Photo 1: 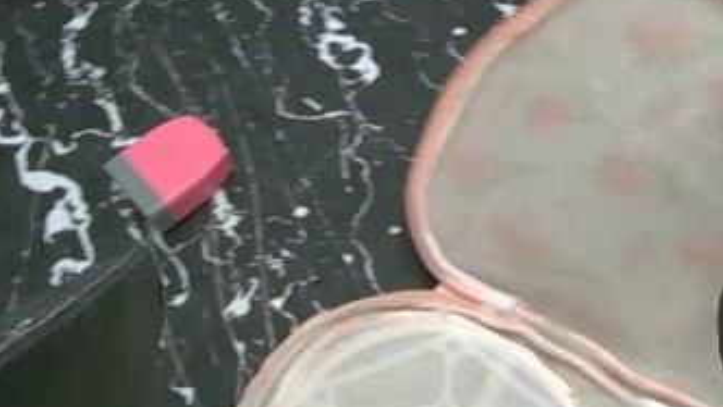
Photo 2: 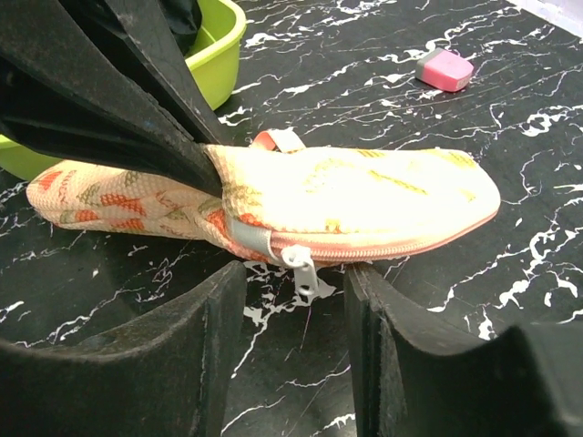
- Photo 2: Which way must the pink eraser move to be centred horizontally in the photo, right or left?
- Left.
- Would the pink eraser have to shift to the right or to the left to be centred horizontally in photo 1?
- Right.
